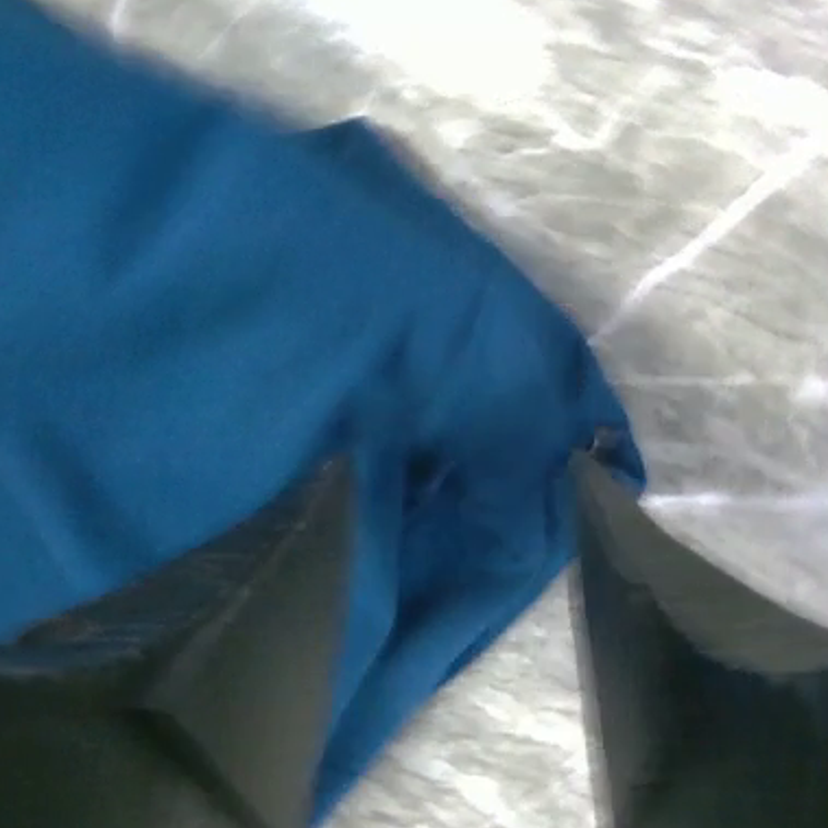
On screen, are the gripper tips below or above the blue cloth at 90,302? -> In the photo, the gripper tips are below the blue cloth at 90,302.
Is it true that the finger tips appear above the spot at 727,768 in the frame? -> Yes.
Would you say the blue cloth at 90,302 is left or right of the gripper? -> Left.
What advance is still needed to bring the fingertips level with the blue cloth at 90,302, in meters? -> The blue cloth at 90,302: 0.056 m.
